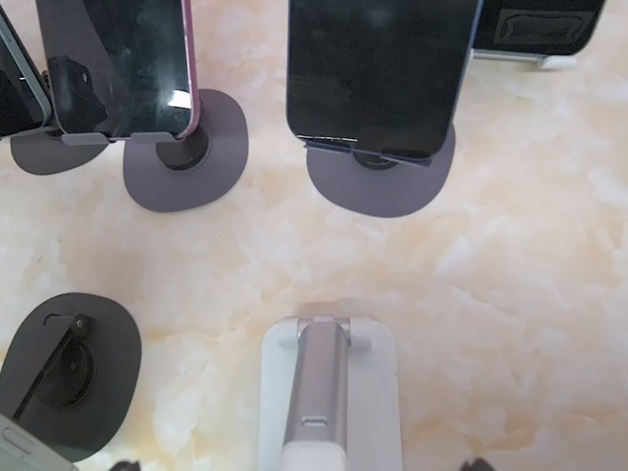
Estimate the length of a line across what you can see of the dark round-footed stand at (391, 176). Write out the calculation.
True span ~ 7.5 cm
Endpoints: (315, 187), (449, 168)
Span in the image = sqrt((449 - 315)**2 + (187 - 168)**2) = 135 px
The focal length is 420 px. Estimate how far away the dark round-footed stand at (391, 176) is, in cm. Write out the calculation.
Depth = focal length * true span / span in the image = 420 * 7.5 / 135 = 23.3 cm
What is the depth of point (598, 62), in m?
0.242
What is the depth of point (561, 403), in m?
0.188
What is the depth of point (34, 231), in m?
0.265
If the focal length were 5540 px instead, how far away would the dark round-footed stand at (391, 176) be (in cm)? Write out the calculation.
Depth = focal length * true span / span in the image = 5540 * 7.5 / 135 = 307.8 cm
